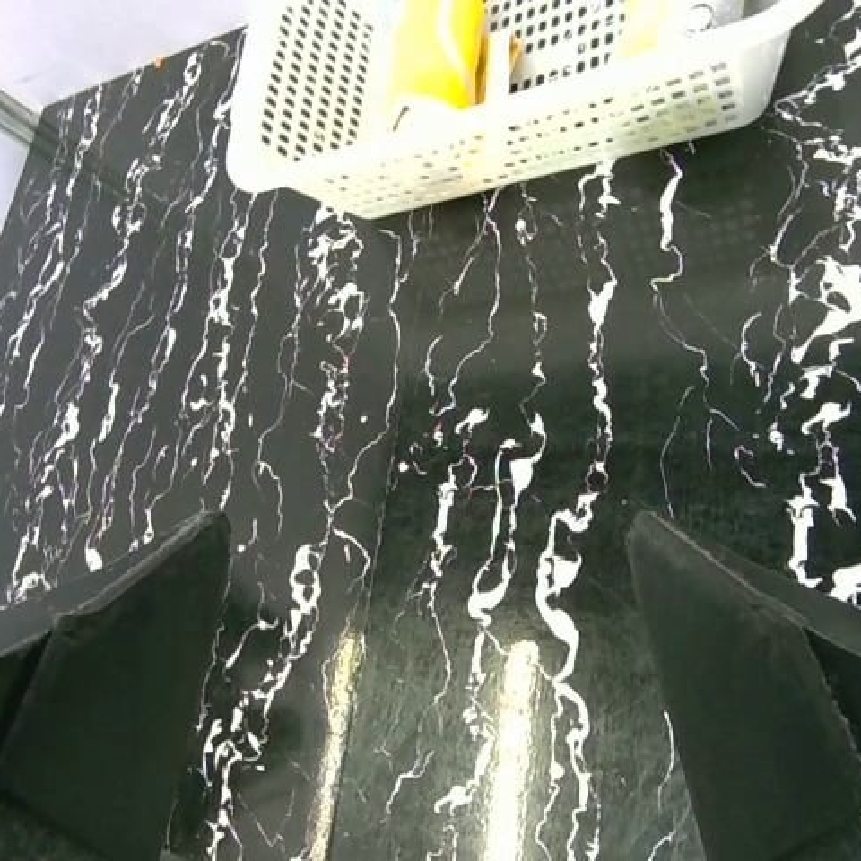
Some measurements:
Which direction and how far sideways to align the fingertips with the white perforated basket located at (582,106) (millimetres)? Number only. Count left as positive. -79
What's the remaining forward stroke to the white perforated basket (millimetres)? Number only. 284
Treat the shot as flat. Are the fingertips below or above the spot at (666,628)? above
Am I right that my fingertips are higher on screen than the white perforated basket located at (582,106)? no
